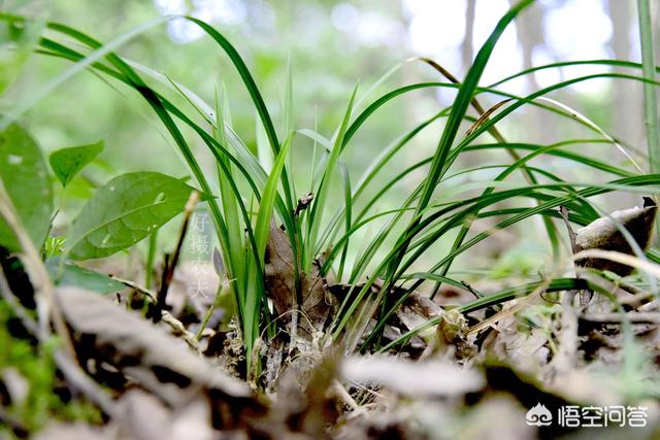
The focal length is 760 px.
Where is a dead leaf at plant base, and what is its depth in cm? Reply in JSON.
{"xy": [288, 288], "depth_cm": 33.4}
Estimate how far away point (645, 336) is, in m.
0.30
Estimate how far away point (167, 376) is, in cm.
24.9
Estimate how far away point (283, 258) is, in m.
0.33
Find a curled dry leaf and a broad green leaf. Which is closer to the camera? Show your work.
Curled dry leaf: at (142, 349), depth: about 24.8 cm
Broad green leaf: at (125, 213), depth: about 30.5 cm
Depths: 24.8 < 30.5
Closer: curled dry leaf
